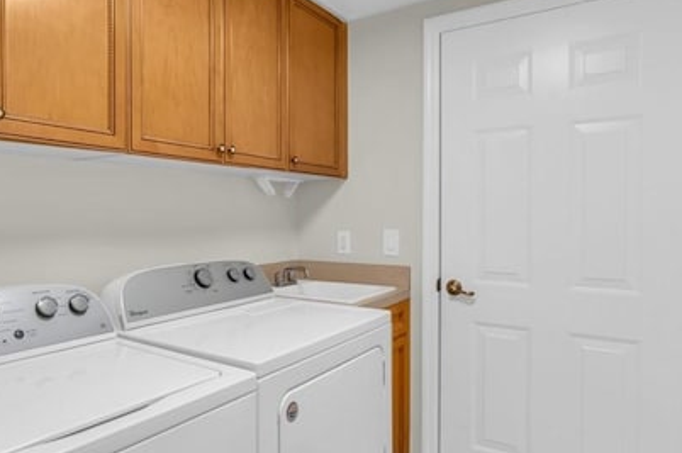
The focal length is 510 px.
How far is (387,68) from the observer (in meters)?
2.51

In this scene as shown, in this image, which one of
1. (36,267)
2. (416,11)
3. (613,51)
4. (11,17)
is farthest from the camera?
(416,11)

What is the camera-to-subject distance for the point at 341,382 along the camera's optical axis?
1.49 m

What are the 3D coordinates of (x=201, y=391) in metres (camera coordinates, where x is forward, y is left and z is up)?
(1.02, 0.29, -0.34)

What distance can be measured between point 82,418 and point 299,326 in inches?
30.8

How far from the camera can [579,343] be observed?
2135 mm

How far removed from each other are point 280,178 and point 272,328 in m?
1.10

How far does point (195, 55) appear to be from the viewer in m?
1.66

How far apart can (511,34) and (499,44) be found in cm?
6

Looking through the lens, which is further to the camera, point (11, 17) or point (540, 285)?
point (540, 285)

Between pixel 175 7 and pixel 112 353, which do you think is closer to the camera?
pixel 112 353

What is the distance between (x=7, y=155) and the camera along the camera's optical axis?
4.72ft

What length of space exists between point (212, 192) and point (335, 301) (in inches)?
28.4

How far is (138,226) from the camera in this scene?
1851mm

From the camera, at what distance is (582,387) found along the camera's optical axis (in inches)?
83.8

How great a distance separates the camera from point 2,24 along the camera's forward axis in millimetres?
1115

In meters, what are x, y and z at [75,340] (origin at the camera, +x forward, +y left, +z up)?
(1.28, 0.71, -0.30)

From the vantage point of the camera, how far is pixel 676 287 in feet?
6.49

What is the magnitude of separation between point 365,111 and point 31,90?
5.45 ft

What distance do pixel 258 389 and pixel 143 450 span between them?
332 millimetres

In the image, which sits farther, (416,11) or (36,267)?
(416,11)

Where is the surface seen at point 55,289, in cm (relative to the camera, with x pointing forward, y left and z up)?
(129, 77, -17)

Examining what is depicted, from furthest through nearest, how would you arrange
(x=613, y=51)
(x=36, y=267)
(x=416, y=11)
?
(x=416, y=11)
(x=613, y=51)
(x=36, y=267)
